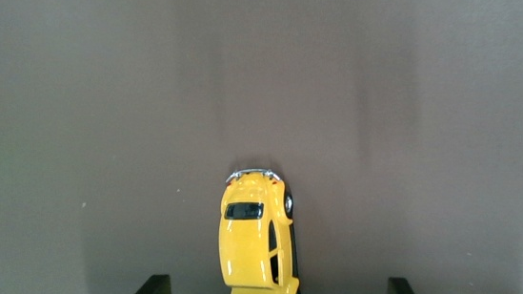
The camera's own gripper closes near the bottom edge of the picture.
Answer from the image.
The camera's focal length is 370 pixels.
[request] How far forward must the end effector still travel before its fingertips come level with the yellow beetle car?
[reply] 0.057 m
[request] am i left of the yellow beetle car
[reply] no
